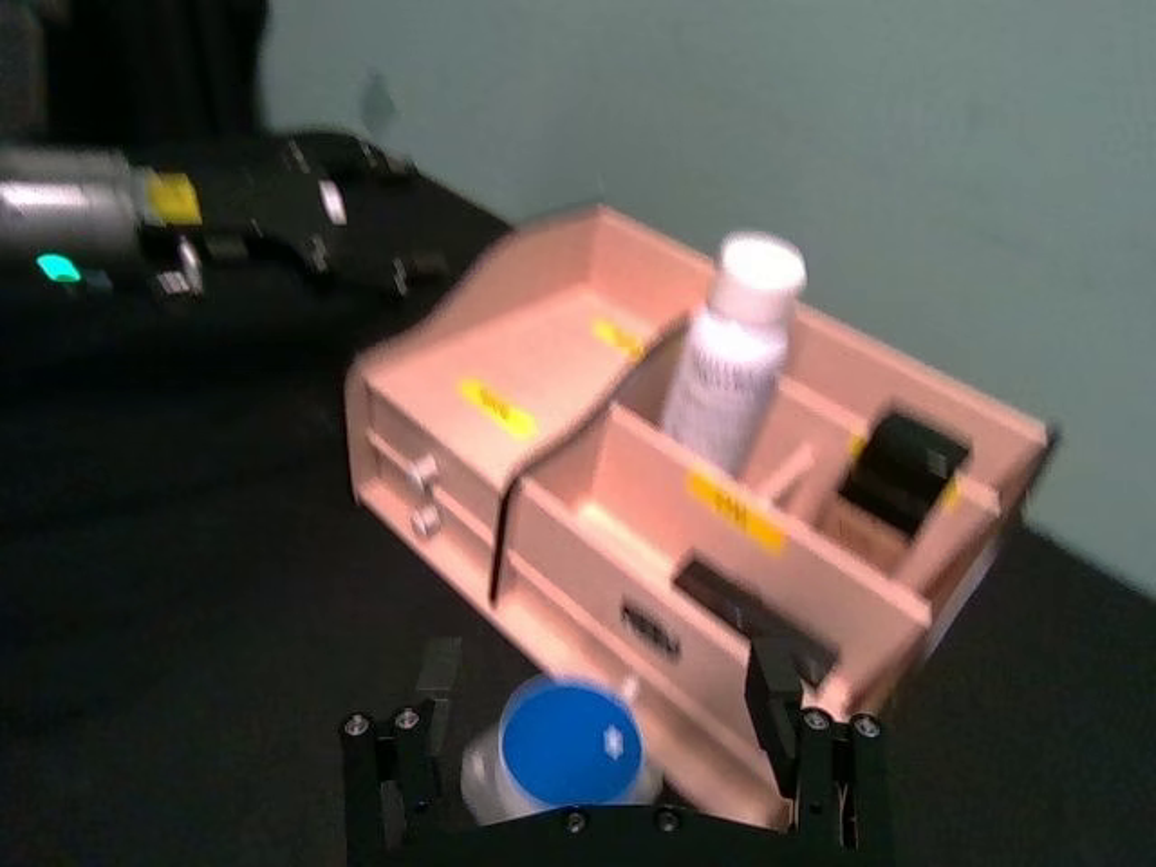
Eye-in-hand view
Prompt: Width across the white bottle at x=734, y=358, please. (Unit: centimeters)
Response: Something like 4.2 cm.

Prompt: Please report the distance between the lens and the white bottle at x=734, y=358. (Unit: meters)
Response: The camera is 0.290 m from the white bottle at x=734, y=358.

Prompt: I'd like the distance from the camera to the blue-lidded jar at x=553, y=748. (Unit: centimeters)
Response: Maybe 25.7 cm.

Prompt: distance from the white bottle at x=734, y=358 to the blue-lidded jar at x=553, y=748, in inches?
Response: Straight line: 6.5 in.

